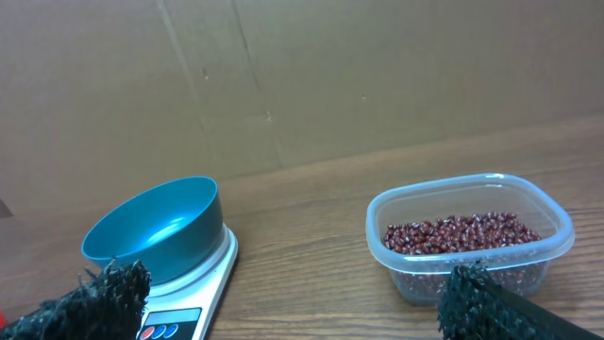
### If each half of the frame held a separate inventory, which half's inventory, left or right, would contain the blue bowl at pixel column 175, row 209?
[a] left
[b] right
[a]

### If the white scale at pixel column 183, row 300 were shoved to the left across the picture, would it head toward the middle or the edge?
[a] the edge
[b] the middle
[a]

